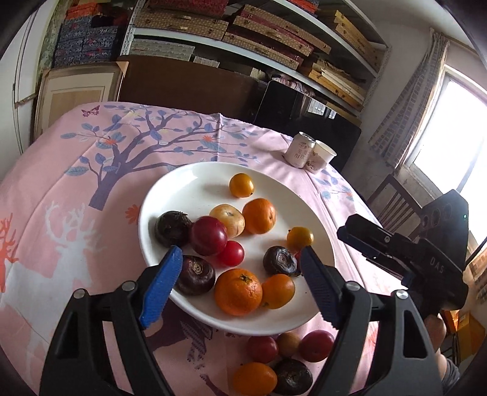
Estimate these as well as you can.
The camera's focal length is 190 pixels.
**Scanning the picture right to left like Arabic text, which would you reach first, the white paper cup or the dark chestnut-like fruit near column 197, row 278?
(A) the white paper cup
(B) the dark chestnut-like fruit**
(A)

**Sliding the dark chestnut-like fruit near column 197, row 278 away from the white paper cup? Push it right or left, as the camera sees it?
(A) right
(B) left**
(B)

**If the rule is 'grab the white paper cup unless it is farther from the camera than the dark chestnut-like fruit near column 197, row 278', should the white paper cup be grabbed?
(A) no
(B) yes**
(A)

